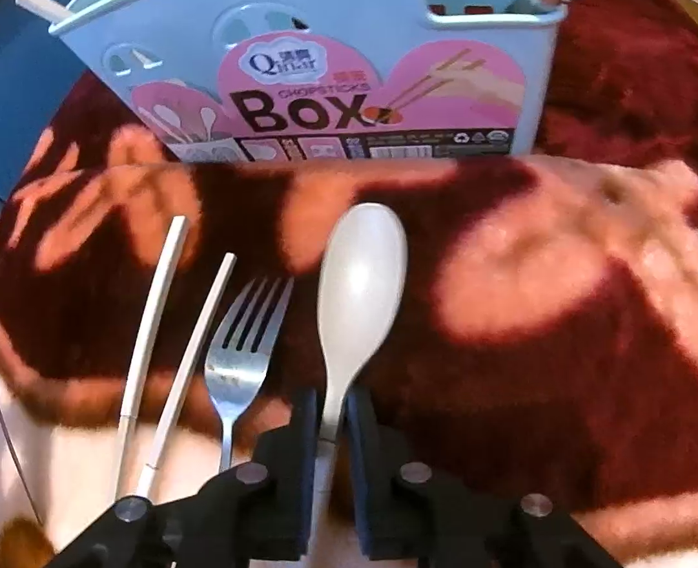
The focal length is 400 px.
Operator: Distance of the white spoon near <360, 269> from the lens?
A) 8.6 cm
B) 13.0 cm
C) 19.7 cm
D) 30.0 cm
Robot: B
Operator: Distance of the point at <332, 185> from the lens?
A) 16.0 cm
B) 8.6 cm
Robot: A
Operator: Distance of the point at <331, 563> from the lens?
A) 18.7 cm
B) 10.2 cm
Robot: B
Operator: Distance of the point at <68, 456> from the lens?
A) 28.4 cm
B) 13.7 cm
Robot: B
Operator: Distance of the point at <646, 127> from the lens?
A) 10.4 cm
B) 15.5 cm
Robot: B
Operator: Distance of the point at <609, 408> from the lens?
A) 17.9 cm
B) 31.1 cm
C) 54.0 cm
D) 10.3 cm
Robot: D
Operator: distance from camera to the point at <294, 465>?
A) 7.9 cm
B) 4.2 cm
Robot: A
Operator: Estimate the camera's range to the point at <471, 60>.
A) 10.9 cm
B) 17.5 cm
Robot: A
